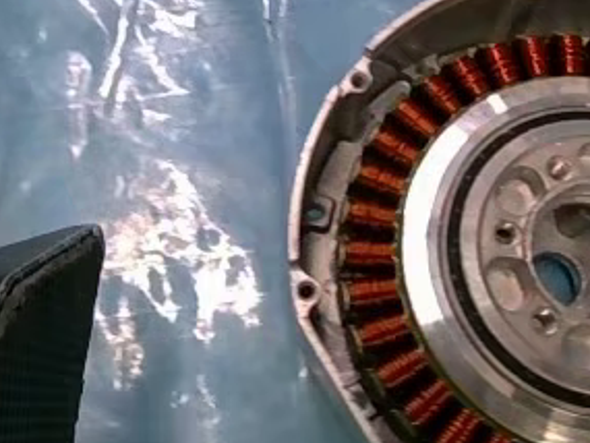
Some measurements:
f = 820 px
Let me know the depth of the point at (x=390, y=234). Tell me briefly.
Answer: Close to 13.0 centimetres.
Give me the depth of the point at (x=21, y=189). Tell me briefly.
Answer: Depth: 14.8 centimetres.
So is the point at (x=493, y=158) further from the camera than 6 centimetres, would you say? Write 1 for yes and 0 for no.
Answer: 1
please estimate depth for the point at (x=191, y=114)
Tell me briefly.
Answer: The depth is 15.3 centimetres.
Could you tell me how far apart the point at (x=549, y=3) and the point at (x=191, y=114) really are? Tell me briefly.
Answer: The distance is about 6.7 centimetres.
Please report the distance between the lens and the point at (x=570, y=17). Tell me briefly.
Answer: About 14.1 centimetres from the camera.
need distance the point at (x=390, y=234) to the point at (x=493, y=158)
Tell me briefly.
Answer: They're about 2.0 centimetres apart.
